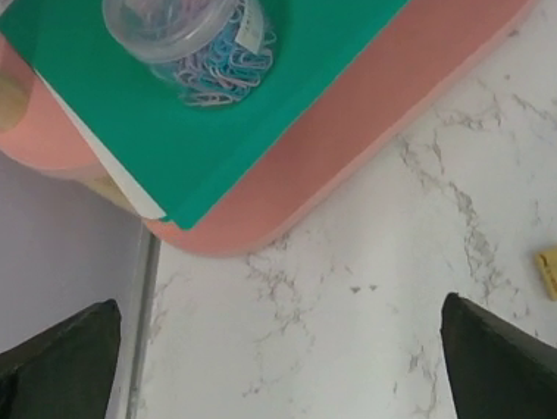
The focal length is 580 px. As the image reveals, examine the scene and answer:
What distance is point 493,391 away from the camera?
0.11 meters

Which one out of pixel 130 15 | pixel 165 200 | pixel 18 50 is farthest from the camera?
pixel 18 50

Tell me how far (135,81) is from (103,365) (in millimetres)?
194

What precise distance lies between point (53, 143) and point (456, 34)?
29.8 centimetres

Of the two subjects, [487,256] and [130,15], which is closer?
[130,15]

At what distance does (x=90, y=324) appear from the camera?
0.420ft

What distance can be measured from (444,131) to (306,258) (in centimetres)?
14.4

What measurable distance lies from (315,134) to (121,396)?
0.26m

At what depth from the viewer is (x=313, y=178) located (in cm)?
43.7

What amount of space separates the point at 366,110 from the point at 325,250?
111mm

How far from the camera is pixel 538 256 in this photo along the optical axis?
14.87 inches

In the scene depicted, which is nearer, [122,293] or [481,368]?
[481,368]

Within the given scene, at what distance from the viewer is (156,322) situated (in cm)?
47.7

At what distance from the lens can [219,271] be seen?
0.47m

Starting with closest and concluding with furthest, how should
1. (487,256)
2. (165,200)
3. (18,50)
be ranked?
1. (165,200)
2. (18,50)
3. (487,256)

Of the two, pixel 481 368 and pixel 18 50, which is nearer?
pixel 481 368

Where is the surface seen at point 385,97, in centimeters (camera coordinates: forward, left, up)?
(43.9, -8.1, 8.4)

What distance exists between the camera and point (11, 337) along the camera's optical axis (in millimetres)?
408

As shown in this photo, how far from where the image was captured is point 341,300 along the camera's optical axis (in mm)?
427

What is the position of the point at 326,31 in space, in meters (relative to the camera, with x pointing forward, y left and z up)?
(0.265, -0.022, 0.080)

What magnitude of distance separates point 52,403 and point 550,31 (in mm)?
451

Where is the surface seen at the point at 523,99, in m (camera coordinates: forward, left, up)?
(0.430, -0.183, 0.082)

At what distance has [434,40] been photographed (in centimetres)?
44.1
